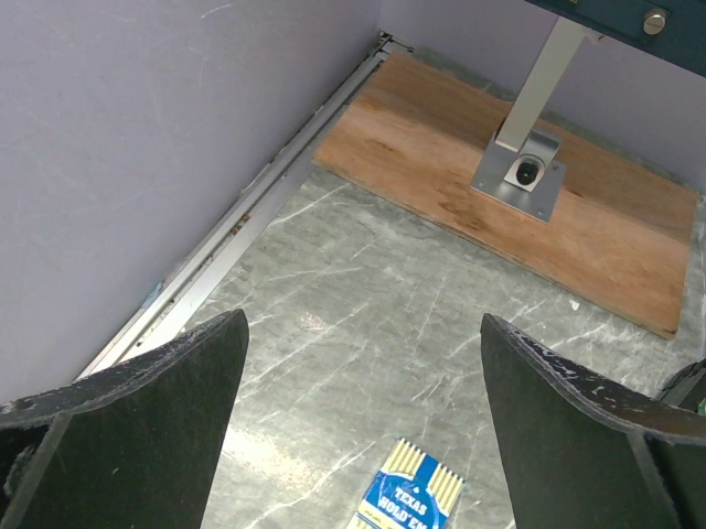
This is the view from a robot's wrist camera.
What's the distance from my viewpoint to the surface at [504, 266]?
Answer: 0.511 meters
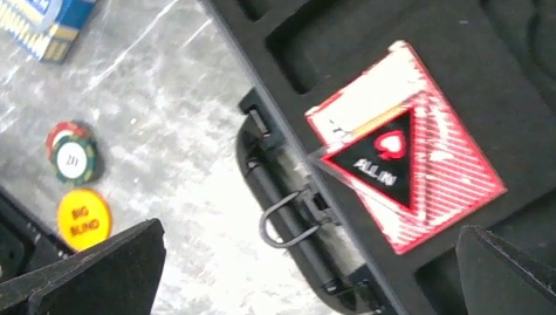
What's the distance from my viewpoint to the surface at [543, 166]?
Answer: 0.243 meters
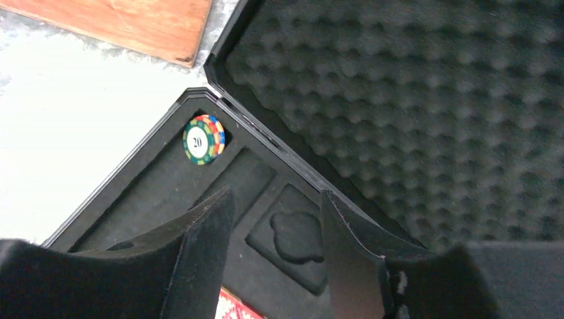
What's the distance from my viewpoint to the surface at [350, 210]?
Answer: 0.111 meters
